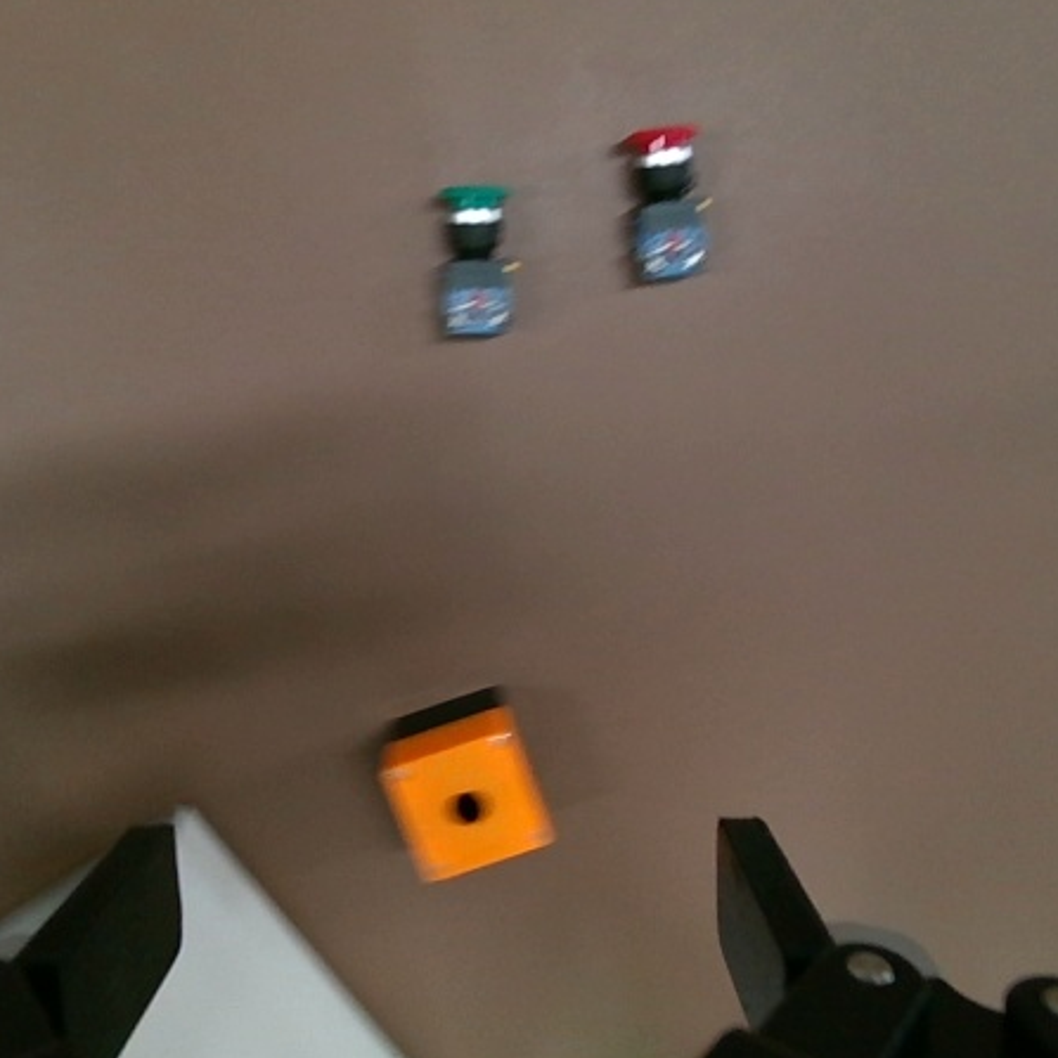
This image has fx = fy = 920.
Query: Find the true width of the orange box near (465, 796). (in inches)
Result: 3.2
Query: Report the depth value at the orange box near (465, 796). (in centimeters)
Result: 53.3
